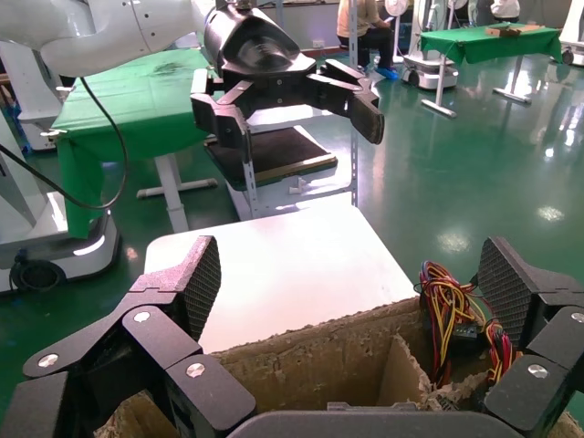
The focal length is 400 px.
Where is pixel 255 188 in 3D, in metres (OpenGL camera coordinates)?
(-0.151, 0.127, -1.683)

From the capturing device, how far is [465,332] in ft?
1.337

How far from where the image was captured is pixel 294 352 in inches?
16.99

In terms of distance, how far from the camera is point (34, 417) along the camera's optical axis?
0.073 metres

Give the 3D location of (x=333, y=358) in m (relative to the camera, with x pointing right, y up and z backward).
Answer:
(0.048, -0.159, -0.450)

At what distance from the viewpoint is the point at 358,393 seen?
0.488 meters

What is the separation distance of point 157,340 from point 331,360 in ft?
1.292

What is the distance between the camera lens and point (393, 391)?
17.79 inches

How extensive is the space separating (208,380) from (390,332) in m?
0.409

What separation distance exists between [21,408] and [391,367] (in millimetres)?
439

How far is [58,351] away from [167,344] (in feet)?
0.078

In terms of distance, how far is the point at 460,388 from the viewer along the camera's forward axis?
0.388m

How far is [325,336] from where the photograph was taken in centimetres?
43.3

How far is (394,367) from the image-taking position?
0.445 m

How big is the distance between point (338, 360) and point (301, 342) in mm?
60

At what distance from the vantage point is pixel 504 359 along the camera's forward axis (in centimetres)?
36.9

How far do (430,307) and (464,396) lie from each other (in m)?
0.096

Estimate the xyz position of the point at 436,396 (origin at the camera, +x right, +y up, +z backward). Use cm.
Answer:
(14.1, -17.4, -37.5)
